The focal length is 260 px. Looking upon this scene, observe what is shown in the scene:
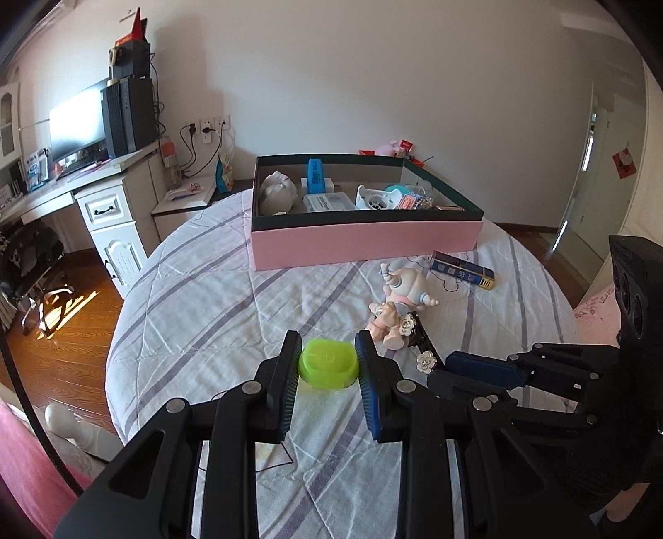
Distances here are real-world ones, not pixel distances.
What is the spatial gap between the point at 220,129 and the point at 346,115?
2.295ft

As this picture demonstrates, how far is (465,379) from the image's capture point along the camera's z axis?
0.399 feet

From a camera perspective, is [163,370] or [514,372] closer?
[514,372]

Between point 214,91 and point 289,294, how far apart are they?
4.452ft

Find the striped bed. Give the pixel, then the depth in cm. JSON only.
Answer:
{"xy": [199, 299], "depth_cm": 21.4}

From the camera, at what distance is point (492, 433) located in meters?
0.050

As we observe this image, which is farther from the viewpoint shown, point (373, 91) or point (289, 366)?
point (373, 91)

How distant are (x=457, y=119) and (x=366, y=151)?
28.26 inches

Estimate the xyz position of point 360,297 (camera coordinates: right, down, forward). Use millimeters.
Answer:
(32, 23, 231)

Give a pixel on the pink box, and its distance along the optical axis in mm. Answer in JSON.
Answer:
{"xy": [365, 245], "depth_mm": 265}

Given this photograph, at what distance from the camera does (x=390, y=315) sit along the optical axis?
0.601 feet

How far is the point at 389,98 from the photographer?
1.198 meters

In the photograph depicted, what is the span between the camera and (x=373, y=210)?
24.4cm

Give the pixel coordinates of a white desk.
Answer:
(103,199)

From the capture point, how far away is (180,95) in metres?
0.951

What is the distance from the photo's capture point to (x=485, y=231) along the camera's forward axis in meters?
0.351

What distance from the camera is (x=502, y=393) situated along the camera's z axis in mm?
102

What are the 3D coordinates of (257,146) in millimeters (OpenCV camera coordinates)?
(-375, -700, 1256)

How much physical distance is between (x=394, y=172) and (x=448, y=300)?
319 millimetres

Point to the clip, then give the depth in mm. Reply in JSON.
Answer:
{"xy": [419, 339], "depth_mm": 169}

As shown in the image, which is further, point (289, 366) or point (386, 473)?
point (386, 473)

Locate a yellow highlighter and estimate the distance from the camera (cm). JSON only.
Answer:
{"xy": [329, 368], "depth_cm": 9.6}
